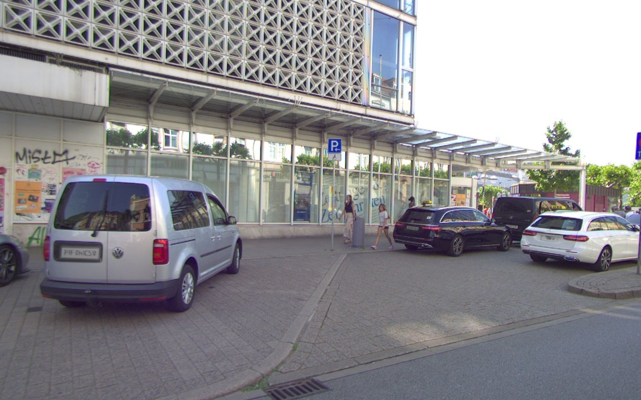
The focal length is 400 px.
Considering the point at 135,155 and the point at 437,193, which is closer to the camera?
the point at 135,155

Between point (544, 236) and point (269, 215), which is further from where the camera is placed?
point (269, 215)

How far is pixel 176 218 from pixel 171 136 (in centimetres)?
1110

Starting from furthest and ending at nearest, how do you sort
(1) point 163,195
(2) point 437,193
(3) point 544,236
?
(2) point 437,193 > (3) point 544,236 > (1) point 163,195

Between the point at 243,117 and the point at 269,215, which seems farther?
the point at 269,215

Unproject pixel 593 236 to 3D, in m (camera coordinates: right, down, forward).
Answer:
(6.94, 0.89, 10.18)

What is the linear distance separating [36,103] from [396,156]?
1377cm

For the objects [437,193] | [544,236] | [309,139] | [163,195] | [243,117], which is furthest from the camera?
[437,193]

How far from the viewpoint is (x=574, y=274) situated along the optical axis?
8.76 m

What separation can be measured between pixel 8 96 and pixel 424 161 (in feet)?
53.1

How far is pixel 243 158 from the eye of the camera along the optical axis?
46.8 feet

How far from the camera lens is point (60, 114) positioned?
36.9ft

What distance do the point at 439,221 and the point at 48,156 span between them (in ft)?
37.1

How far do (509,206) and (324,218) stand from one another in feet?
23.8

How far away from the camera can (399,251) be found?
1181cm

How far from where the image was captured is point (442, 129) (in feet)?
54.0

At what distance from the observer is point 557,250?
10265mm

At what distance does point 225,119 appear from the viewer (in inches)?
547

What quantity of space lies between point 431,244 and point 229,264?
6.41 m

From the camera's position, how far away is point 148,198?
192 inches

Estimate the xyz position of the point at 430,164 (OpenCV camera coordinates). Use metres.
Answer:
(5.41, -1.70, 19.63)

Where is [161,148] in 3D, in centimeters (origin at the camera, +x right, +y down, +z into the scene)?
(-512, -160, 1274)

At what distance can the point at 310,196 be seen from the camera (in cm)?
1664
